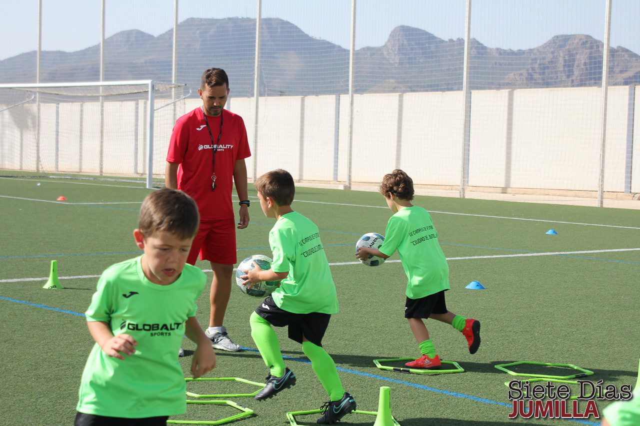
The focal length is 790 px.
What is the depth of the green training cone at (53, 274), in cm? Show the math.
Endpoints: (53, 259), (53, 289)
Actual span ≈ 28.1 cm
Span in the image = 289 − 259 = 30 px
Depth = focal length × actual span ÷ span in the image = 790 × 28.1 ÷ 30 = 740.0 cm
